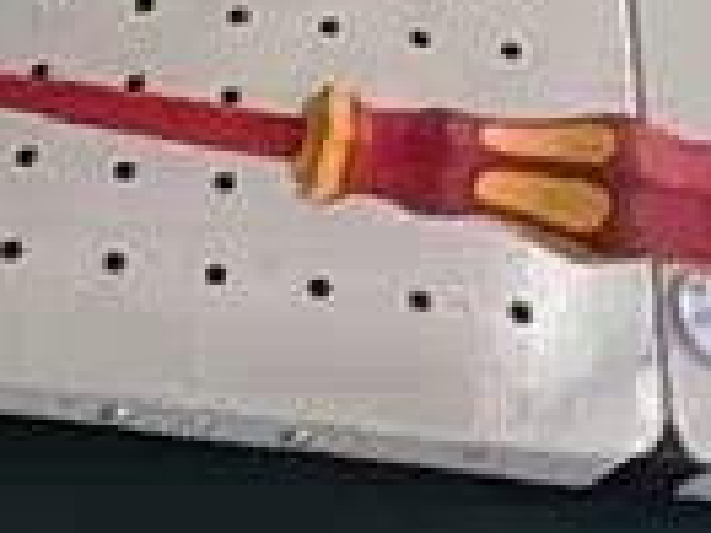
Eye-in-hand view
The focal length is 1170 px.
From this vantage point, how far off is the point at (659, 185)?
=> About 25.1 centimetres from the camera.
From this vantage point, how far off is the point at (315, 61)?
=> About 36.4 centimetres from the camera.
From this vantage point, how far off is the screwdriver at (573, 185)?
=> About 25.0 centimetres from the camera.
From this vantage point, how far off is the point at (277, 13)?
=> About 36.8 centimetres from the camera.
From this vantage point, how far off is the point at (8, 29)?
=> About 34.3 centimetres from the camera.
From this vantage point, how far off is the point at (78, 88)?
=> About 23.8 centimetres from the camera.
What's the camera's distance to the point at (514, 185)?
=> That's 24.9 centimetres.
